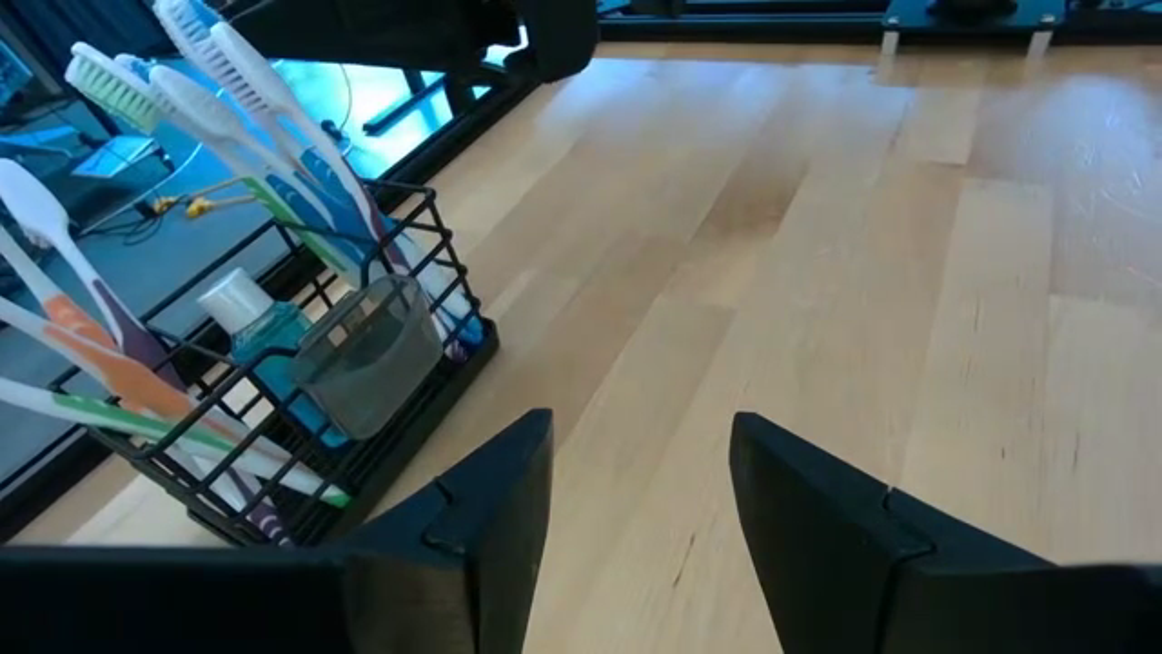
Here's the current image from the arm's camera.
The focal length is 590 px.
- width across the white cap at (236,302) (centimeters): 2.3
